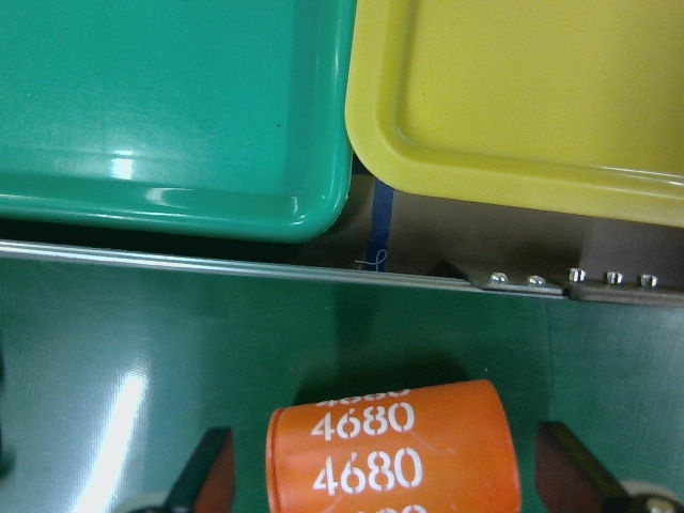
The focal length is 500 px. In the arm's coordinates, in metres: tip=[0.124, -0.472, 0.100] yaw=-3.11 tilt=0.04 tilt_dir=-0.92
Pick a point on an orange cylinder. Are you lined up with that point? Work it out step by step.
Orange cylinder: pixel (429, 449)
Spot straight below the gripper: (380, 435)
Offset right in the picture ≈ 0.013 m
Offset up in the picture ≈ 0.002 m
Picture right, in the arm's axes = (cos(yaw), sin(yaw)) = (cos(-3.11), sin(-3.11)) = (-1.000, -0.032)
Picture up, in the arm's axes = (-sin(yaw), cos(yaw)) = (0.032, -1.000)
Move = offset right · picture right + offset up · picture up = 0.013 · (-1.000, -0.032) + 0.002 · (0.032, -1.000) = (-0.013, -0.002) m
Goal = tip + move = (0.124, -0.472) + (-0.013, -0.002) = (0.111, -0.474) m
Length of the move = √((-0.013)² + (-0.002)²) = 0.013 m
Lined up (within 0.02 m)? 0.013 < 0.02, so yes
